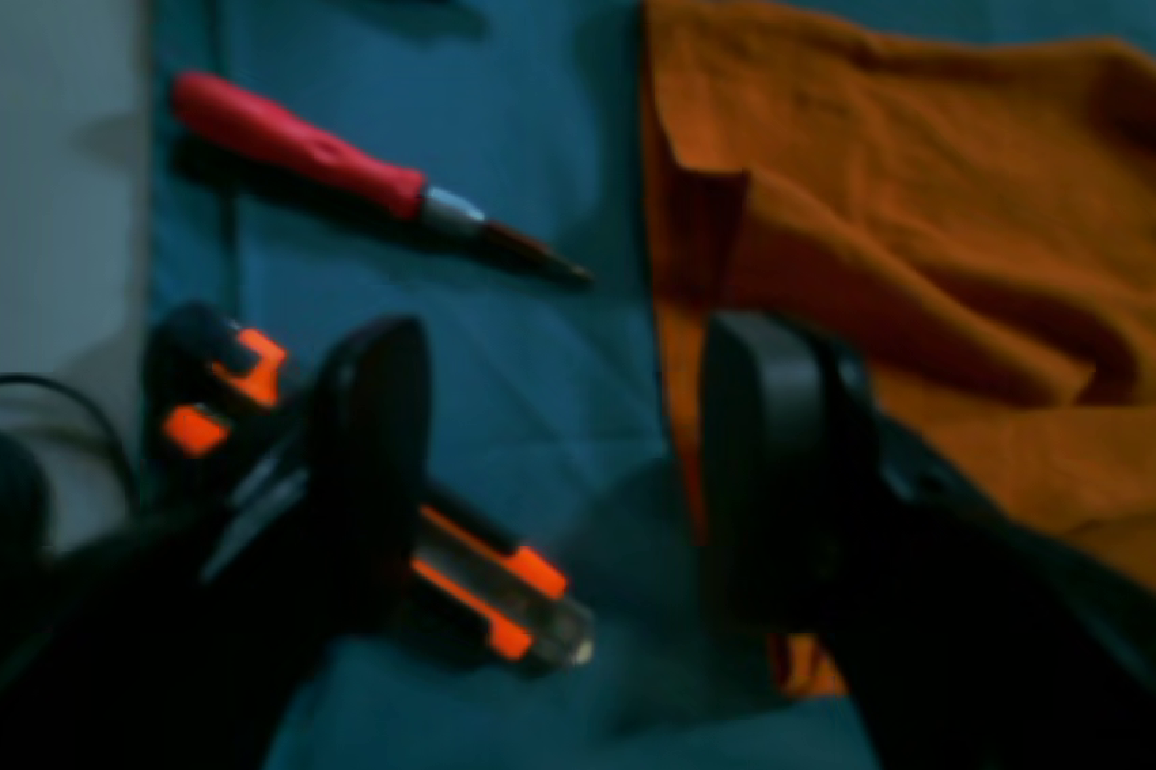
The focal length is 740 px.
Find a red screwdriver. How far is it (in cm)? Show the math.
Position in the image: (227, 116)
Endpoints: (173, 91), (591, 277)
Size in pixels = √((591 − 173)² + (277 − 91)²) = 458 px
Real size ≈ 14.1 cm
Depth = focal length × real size ÷ size in pixels = 740 × 14.1 ÷ 458 = 22.8 cm
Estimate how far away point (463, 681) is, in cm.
22.7
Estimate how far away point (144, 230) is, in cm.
23.4
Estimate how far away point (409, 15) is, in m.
0.256
